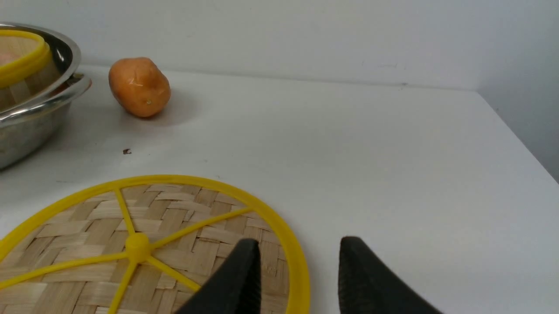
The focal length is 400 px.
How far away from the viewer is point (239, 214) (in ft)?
1.017

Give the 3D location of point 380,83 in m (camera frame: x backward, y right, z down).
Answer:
(-0.566, 0.132, -0.115)

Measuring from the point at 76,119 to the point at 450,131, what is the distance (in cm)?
43.0

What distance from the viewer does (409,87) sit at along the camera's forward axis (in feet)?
1.854

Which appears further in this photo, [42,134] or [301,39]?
[301,39]

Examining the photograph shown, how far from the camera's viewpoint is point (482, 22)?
1.664 feet

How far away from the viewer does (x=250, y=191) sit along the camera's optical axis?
0.364 metres

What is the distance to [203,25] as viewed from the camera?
52.9 centimetres

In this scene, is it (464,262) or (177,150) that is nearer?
(464,262)

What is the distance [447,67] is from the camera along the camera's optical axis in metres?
0.547

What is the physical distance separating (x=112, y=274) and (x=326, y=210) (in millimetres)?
178

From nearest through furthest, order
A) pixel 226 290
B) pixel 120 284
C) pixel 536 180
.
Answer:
pixel 226 290 < pixel 120 284 < pixel 536 180

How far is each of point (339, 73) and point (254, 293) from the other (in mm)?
496

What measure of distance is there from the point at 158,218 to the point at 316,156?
0.183m

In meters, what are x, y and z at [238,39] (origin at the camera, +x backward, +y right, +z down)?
(-0.539, -0.067, -0.170)

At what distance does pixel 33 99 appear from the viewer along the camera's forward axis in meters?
0.322

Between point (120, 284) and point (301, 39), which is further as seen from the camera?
point (301, 39)

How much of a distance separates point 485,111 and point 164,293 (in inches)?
17.93

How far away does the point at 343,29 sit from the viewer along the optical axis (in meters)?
0.523

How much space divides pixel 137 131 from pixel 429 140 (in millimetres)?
326

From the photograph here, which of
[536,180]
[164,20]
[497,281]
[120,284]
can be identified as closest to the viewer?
[120,284]

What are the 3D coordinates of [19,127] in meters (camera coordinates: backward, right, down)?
(-0.330, -0.222, -0.031)

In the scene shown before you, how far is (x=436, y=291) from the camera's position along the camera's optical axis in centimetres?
28.5
